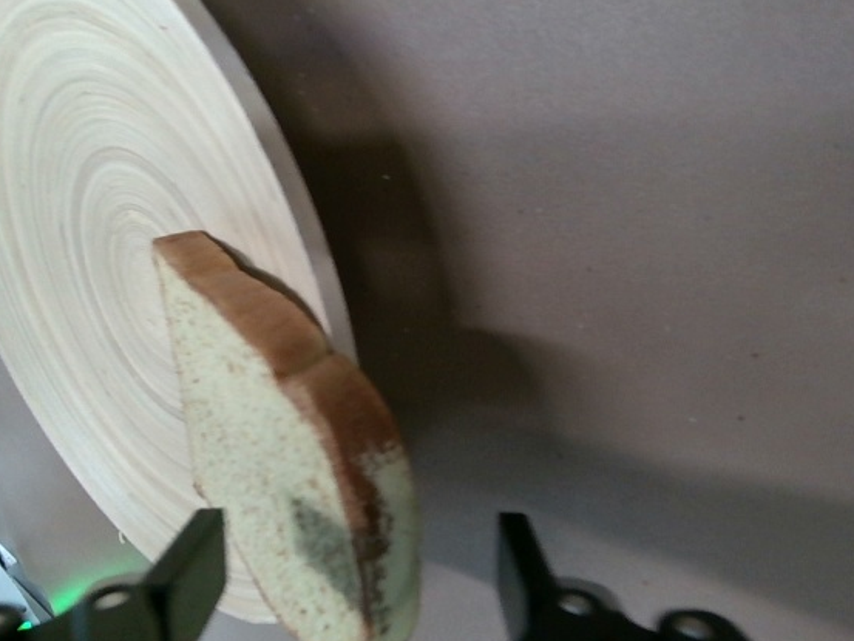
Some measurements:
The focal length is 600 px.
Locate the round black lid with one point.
I don't see any round black lid in this image.
At which pixel can you see the bread, and how far away, in m?
<292, 470>, 0.155 metres
Can you see a plate? Return a boolean.
true
